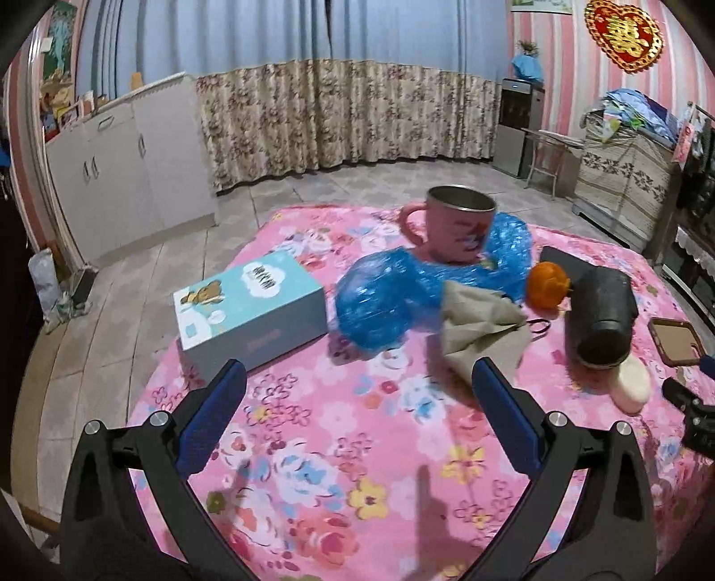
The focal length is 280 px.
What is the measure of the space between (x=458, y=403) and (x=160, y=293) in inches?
48.37

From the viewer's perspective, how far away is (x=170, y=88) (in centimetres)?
86.2

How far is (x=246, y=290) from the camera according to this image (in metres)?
0.190

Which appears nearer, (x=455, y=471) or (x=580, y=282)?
(x=455, y=471)

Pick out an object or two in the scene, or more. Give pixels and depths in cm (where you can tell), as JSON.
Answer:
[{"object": "orange peel", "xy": [547, 279], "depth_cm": 21.6}, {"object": "black cylinder", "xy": [600, 317]}, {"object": "table", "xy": [322, 429], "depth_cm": 15.6}, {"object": "pink mug", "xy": [455, 228], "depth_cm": 25.7}, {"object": "crumpled cloth", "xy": [481, 320], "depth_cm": 17.4}, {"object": "light blue box", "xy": [252, 308], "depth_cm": 17.6}]

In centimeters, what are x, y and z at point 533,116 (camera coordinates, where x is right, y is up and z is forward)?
(169.0, 161.5, 188.5)

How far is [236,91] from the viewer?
147.0 cm

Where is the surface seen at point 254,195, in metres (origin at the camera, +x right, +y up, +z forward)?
(-0.728, 0.632, 1.791)

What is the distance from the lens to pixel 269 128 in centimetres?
175.5

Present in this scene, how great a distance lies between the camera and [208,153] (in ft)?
5.301

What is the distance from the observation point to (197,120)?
1.103 metres

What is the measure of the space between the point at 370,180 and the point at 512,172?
156.2cm

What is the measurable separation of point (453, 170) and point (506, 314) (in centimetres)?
244.8

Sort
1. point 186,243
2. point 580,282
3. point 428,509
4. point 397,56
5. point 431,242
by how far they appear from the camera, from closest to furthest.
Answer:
point 428,509, point 580,282, point 431,242, point 186,243, point 397,56

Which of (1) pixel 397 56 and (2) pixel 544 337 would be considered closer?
(2) pixel 544 337

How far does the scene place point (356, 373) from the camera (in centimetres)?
19.0

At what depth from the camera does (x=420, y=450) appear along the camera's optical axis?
14.3 centimetres

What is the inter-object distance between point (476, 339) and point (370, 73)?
7.690 ft
